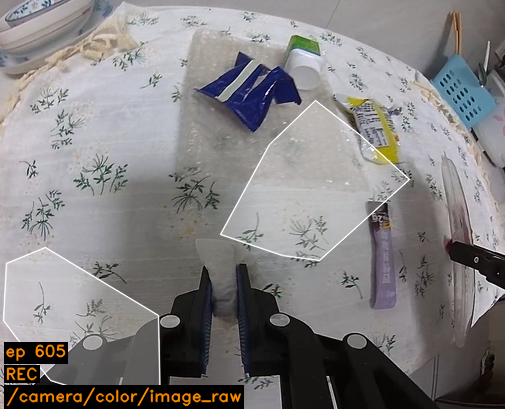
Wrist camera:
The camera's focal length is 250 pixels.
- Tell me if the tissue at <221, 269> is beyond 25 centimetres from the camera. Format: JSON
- {"estimate": false}
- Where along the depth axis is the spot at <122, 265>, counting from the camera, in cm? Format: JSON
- {"estimate_cm": 15.2}
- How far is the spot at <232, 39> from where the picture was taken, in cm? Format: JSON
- {"estimate_cm": 28.5}
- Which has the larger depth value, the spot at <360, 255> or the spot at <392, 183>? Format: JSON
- {"estimate": "spot at <392, 183>"}
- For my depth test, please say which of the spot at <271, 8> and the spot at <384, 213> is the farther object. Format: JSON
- {"estimate": "spot at <271, 8>"}
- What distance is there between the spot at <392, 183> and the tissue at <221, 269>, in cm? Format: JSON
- {"estimate_cm": 22.8}
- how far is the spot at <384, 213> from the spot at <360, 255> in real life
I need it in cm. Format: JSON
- {"estimate_cm": 5.5}
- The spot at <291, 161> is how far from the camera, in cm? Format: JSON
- {"estimate_cm": 22.3}
